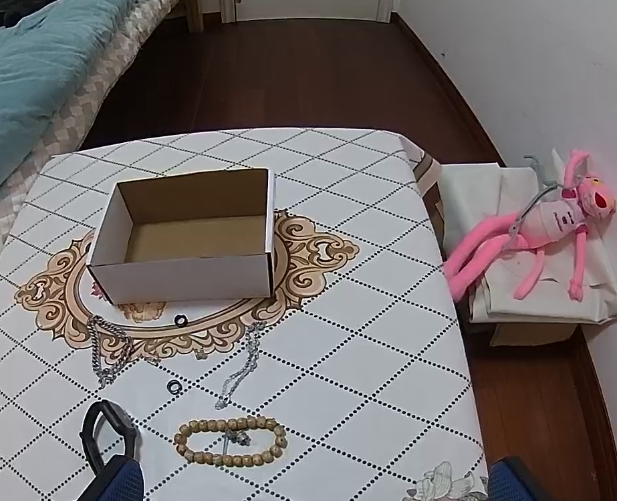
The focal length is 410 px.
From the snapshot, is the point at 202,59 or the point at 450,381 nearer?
the point at 450,381

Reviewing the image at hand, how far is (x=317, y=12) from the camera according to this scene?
6.708ft

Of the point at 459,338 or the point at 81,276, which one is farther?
the point at 81,276

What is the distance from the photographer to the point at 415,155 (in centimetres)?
63.5

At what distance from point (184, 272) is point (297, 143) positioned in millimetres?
284

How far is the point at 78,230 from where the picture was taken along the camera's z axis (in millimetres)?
468

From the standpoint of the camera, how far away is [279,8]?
6.586 feet

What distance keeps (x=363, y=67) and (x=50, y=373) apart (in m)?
1.691

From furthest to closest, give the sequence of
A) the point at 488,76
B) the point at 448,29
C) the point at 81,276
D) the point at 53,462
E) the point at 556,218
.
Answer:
the point at 448,29 → the point at 488,76 → the point at 556,218 → the point at 81,276 → the point at 53,462

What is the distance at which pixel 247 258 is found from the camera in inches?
14.08

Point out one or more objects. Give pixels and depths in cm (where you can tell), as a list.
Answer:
- wooden bead bracelet [230,440]
- thick silver chain [109,349]
- patterned table [373,355]: 37.3 cm
- black watch band [110,432]
- pink plush toy [540,228]: 77.2 cm
- thin silver chain [236,377]

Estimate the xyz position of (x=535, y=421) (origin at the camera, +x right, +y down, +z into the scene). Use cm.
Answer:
(49.9, 34.8, 74.2)

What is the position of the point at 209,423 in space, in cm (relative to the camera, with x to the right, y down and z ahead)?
(-8.5, 14.4, 32.0)

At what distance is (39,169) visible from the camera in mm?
563

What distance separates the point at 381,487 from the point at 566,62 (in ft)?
3.293

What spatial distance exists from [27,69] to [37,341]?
48.2 centimetres

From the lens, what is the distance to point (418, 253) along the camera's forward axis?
0.452m

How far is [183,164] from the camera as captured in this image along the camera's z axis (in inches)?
21.30
